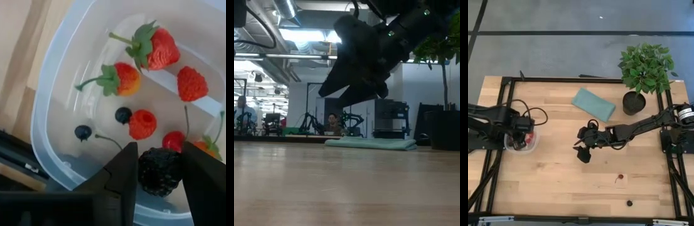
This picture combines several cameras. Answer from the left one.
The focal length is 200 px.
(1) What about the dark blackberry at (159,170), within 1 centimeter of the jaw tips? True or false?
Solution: false
